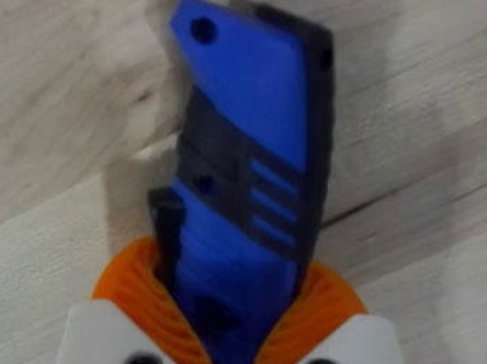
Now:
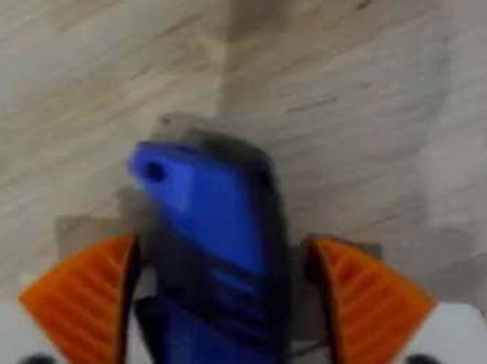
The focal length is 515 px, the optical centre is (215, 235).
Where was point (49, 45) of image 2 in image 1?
out of view
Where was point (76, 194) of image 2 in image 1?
[34, 57]
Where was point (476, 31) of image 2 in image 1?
out of view
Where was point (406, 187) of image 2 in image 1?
[428, 28]
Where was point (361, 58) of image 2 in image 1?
out of view
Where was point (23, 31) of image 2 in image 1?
out of view
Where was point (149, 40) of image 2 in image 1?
out of view
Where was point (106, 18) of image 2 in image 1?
out of view
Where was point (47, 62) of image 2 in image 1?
out of view
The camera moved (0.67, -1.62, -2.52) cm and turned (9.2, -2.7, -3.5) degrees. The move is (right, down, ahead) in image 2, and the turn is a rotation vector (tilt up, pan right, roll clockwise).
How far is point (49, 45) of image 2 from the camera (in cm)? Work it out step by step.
Same point in image 1: out of view, so can't triangulate
Estimated depth ≈ 17.3 cm
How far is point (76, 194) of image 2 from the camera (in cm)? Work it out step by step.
Same point in image 1: (34, 57)
Lens distortion: small
With the camera's turn undone = (34, 57) rotated by (-9.2, 2.7, 3.5) degrees = (76, 138)
Disparity in y = 138 - 194 = -56 px
Pixels from centre = 138 - 235 = -97 px
Depth = (focal length · move down - pixels from centre · move ahead) / disparity = (515 · (-1.62) - (-97) · (-2.52)) / (-56) = (-834.3 - 244.44) / (-56) = -1078.74 / (-56) = 19.3 cm
